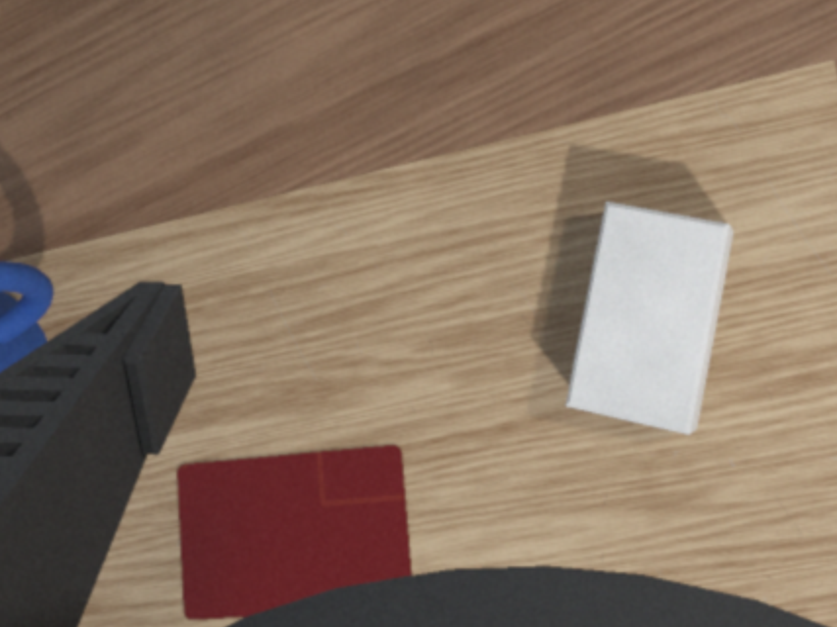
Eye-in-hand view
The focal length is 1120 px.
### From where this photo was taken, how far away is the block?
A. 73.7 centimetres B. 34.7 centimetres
B

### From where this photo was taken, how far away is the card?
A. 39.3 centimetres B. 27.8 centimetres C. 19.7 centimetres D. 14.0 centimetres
A

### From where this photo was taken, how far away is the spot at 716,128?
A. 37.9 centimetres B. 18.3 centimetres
A

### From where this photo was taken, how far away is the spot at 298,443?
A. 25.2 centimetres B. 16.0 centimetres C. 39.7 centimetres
C

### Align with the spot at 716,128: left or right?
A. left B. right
B

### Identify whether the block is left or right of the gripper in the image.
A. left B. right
B

